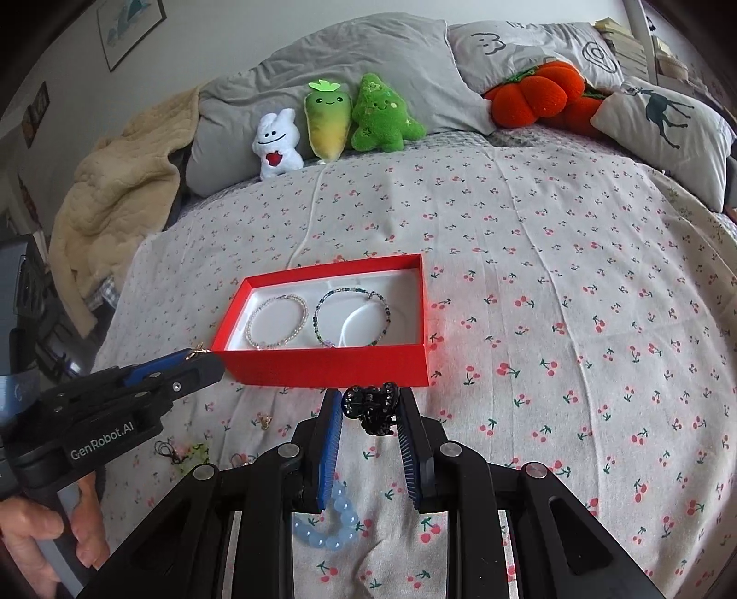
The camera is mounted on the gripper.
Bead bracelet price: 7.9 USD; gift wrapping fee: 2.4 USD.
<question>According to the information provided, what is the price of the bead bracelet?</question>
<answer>7.9 USD</answer>
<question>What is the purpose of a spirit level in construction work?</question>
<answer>A spirit level is used to determine whether a surface is perfectly horizontal or vertical.</answer>
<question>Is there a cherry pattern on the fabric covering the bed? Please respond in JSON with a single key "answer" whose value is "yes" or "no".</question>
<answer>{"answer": "yes"}</answer>
<question>Estimate the distance between the camera and the spot @ x=194, y=453. Measure in centimeters. Just the number.</question>
<answer>20.8</answer>
<question>Distance from camera: which is greater, the surface at x=232, y=401 or the surface at x=592, y=455?</question>
<answer>surface at x=232, y=401</answer>
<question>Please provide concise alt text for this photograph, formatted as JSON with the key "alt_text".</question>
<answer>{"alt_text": "Black grippers above a bed with a cherry-print cover, an open box of bracelets, and plush toys resting near pillows."}</answer>
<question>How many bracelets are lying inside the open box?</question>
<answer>Two bracelets</answer>
<question>Okay, the surface at x=412, y=187 versus the red box @ x=322, y=366: which one's closer to the camera?</question>
<answer>red box @ x=322, y=366</answer>
